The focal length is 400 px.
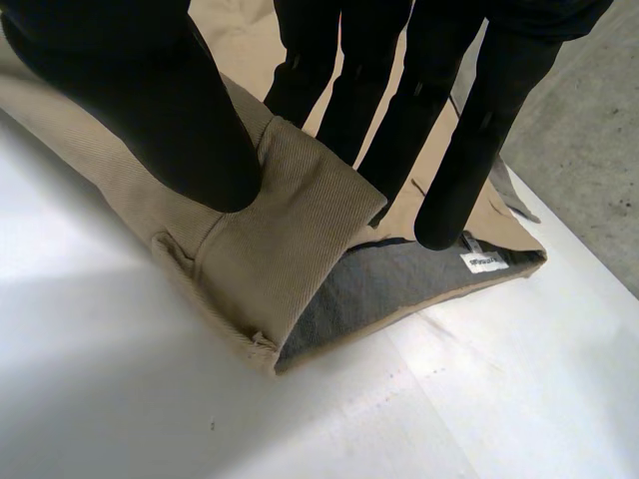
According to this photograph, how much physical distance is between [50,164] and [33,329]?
77 millimetres

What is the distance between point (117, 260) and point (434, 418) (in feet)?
0.52

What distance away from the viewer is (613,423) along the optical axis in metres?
0.25

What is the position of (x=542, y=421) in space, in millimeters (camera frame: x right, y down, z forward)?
(127, 104, 218)

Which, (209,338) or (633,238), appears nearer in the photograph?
(209,338)

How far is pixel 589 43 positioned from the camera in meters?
0.53

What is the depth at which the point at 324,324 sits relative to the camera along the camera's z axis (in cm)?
18.6

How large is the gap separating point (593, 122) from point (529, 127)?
8.0 cm

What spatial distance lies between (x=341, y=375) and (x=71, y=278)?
117 millimetres

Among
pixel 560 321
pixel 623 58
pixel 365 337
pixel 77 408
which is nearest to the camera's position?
pixel 77 408

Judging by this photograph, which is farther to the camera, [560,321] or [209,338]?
[560,321]

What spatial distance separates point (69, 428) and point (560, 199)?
2.074 ft

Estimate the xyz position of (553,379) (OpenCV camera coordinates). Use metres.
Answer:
(0.150, 0.090, 0.245)

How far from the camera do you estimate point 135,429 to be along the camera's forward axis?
12.8cm

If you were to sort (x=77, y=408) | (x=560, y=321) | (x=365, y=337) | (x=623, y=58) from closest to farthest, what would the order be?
1. (x=77, y=408)
2. (x=365, y=337)
3. (x=560, y=321)
4. (x=623, y=58)

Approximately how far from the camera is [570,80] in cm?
54.4

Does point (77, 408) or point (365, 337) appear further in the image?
point (365, 337)

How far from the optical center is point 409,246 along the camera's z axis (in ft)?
0.81

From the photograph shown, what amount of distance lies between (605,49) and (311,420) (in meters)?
0.62

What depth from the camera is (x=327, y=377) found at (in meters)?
0.17

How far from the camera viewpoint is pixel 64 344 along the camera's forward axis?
0.435 ft

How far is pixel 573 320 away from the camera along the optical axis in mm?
313

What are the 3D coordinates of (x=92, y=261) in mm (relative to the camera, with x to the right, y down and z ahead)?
(-88, 10, 153)
